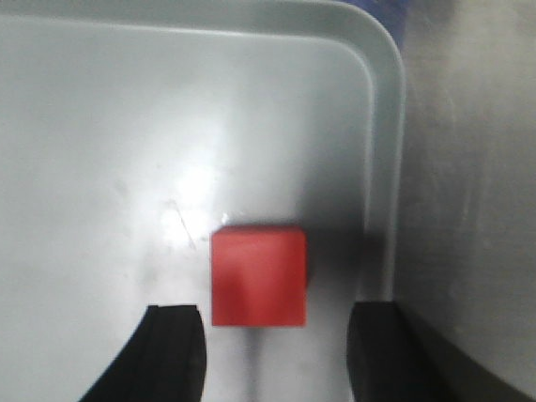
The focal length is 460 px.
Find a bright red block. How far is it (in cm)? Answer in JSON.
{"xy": [259, 262], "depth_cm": 16.1}
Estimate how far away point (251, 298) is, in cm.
16.3
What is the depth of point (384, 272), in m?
0.20
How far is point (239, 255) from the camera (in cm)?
16.1
